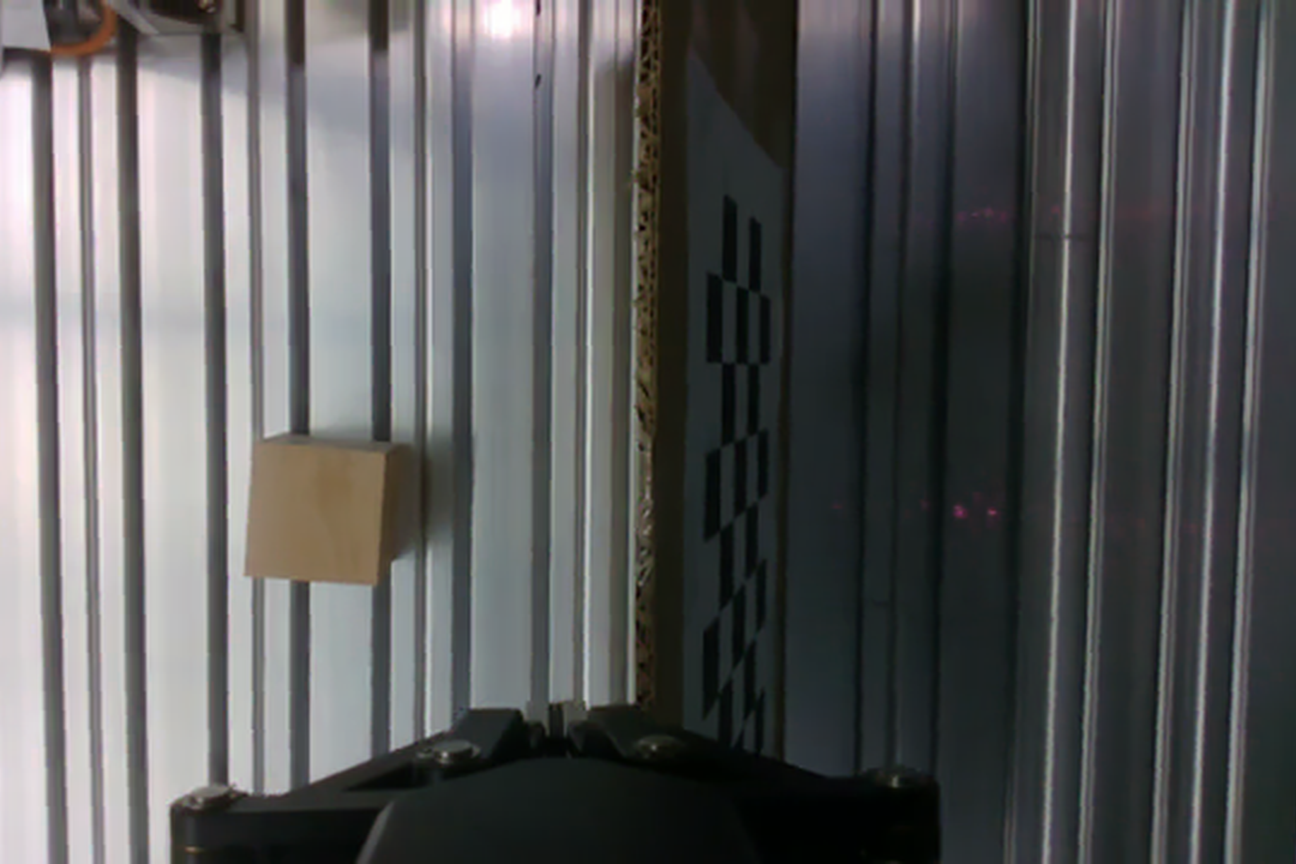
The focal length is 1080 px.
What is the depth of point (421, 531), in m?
0.54
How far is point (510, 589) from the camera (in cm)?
54.4
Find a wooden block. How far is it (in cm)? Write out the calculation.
Pixel: (320, 483)
Edge pixels: (251, 504), (390, 516)
Size in the image = √((390 - 251)² + (516 - 504)²) = 140 px
Actual size ≈ 6.1 cm
Distance = focal length · actual size / size in the image = 1080 · 6.1 / 140 = 47.1 cm
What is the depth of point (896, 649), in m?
0.56
